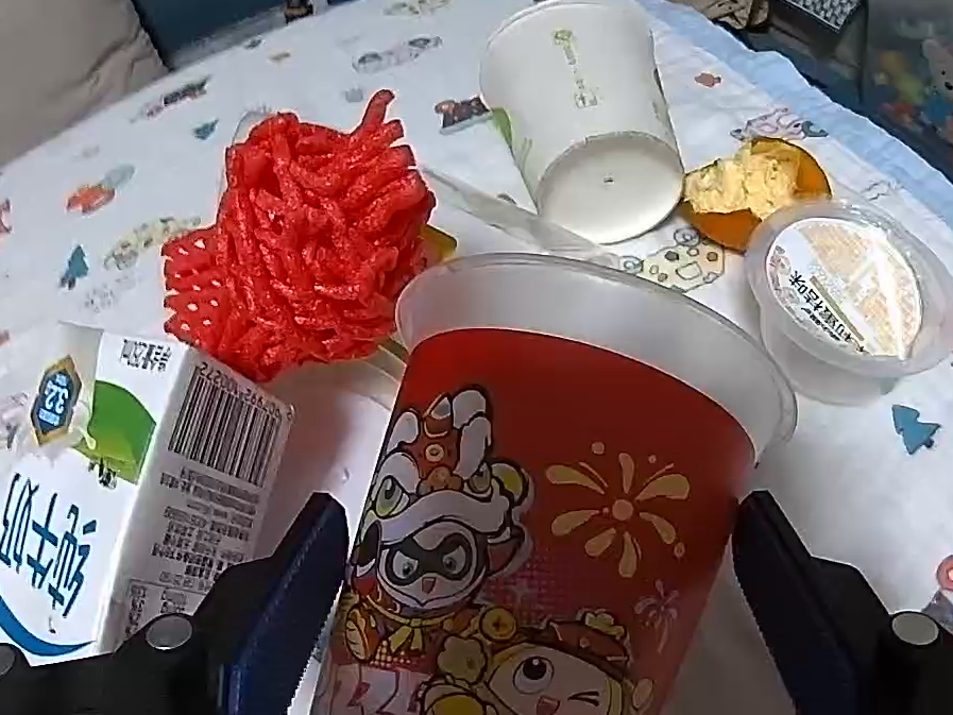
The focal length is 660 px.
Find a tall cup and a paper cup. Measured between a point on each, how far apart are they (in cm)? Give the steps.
Tall cup: pixel (539, 567), depth ≈ 9.2 cm
Paper cup: pixel (592, 111), depth ≈ 20.4 cm
Difference across the image ≈ 10.8 cm
Depth difference = 20.4 - 9.2 = 11.2 cm
Straight-line distance = √(difference across the image² + depth difference²) = √(10.8² + 11.2²) = 15.6 cm
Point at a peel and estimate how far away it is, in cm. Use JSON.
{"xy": [762, 185], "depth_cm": 22.4}
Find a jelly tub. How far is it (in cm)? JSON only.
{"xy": [857, 291], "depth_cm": 18.3}
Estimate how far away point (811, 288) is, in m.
0.183
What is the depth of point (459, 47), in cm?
35.0
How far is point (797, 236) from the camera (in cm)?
19.0
